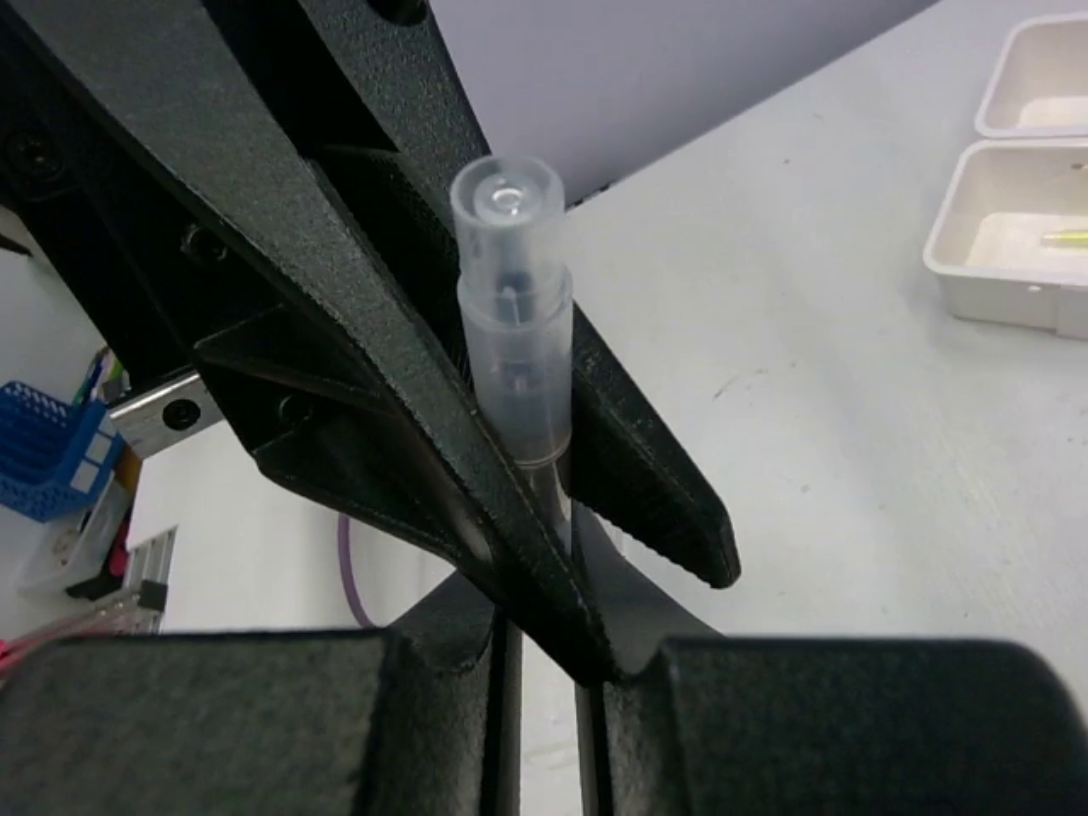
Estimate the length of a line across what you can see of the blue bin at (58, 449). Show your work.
Actual size ≈ 36.5 cm
Opposite edges: (61, 403), (61, 515)
Size in pixels = 515 - 403 = 112 px
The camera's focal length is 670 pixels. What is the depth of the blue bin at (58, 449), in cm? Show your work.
Depth = focal length × actual size / size in pixels = 670 × 36.5 / 112 = 218.3 cm
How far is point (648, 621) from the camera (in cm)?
8.1
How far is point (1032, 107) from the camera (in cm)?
44.9
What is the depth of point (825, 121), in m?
0.545
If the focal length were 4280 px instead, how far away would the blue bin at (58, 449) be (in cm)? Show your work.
Depth = focal length × actual size / size in pixels = 4280 × 36.5 / 112 = 1394.8 cm
